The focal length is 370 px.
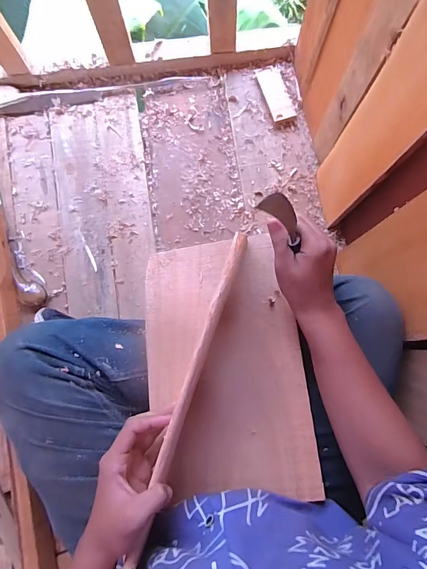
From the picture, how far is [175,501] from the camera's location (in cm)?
43.7

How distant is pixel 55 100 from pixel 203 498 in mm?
754

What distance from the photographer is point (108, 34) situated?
65.8 cm

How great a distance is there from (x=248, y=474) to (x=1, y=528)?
0.465m

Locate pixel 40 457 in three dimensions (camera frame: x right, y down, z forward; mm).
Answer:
(-211, 211, 465)

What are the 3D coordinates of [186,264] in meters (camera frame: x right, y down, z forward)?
(-0.037, -0.028, 0.523)

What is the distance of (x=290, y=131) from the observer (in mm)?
742

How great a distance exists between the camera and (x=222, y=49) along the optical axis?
72.5cm

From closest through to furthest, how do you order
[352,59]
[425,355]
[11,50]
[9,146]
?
[425,355] → [352,59] → [11,50] → [9,146]

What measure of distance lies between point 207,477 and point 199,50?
74.9 centimetres

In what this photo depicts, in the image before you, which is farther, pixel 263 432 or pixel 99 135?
pixel 99 135

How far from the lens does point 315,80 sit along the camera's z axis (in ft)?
2.165

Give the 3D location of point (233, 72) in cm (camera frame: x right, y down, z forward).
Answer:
(4.3, -43.7, 75.5)

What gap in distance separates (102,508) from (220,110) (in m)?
0.702

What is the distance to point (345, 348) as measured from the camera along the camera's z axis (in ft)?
1.379

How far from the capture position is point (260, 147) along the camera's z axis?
0.738 metres

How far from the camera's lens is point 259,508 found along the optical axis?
0.402 metres

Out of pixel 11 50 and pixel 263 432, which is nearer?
pixel 263 432

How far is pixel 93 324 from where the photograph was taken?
524 millimetres

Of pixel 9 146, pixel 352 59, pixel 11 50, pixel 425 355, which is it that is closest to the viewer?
pixel 425 355

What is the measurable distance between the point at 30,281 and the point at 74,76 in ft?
1.370

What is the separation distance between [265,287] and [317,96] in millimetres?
404

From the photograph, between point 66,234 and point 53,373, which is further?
point 66,234
